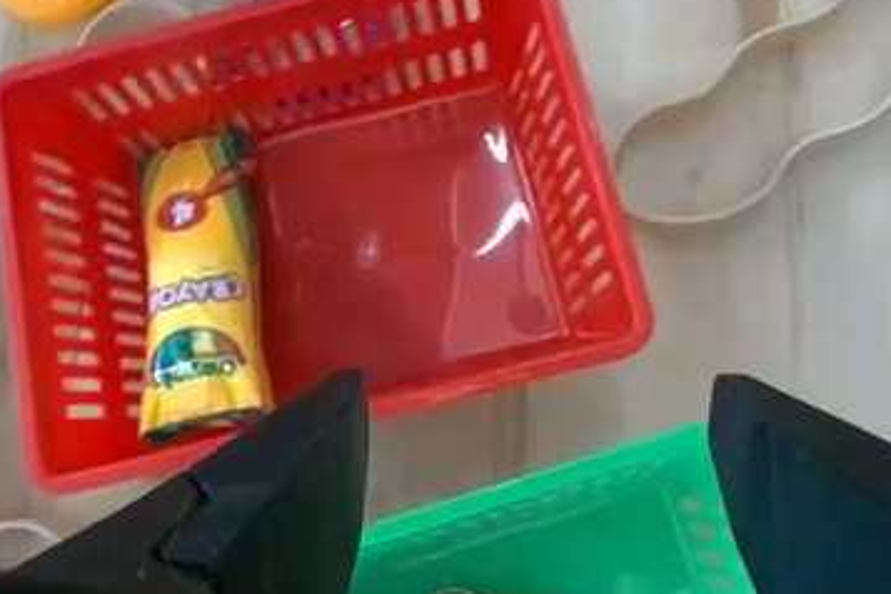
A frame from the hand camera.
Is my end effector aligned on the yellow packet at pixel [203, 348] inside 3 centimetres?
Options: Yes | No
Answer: No
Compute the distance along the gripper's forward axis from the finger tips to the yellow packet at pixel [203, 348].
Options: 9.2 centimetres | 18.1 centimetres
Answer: 9.2 centimetres
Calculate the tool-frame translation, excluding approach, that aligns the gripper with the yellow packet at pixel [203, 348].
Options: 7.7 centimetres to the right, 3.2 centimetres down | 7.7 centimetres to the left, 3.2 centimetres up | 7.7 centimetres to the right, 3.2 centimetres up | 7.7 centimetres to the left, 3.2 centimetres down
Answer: 7.7 centimetres to the left, 3.2 centimetres down
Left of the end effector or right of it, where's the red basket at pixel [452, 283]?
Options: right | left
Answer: left
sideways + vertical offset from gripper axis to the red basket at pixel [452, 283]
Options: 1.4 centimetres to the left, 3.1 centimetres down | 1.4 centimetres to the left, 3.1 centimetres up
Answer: 1.4 centimetres to the left, 3.1 centimetres down
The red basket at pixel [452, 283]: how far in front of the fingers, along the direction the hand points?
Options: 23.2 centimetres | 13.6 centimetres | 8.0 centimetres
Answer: 13.6 centimetres
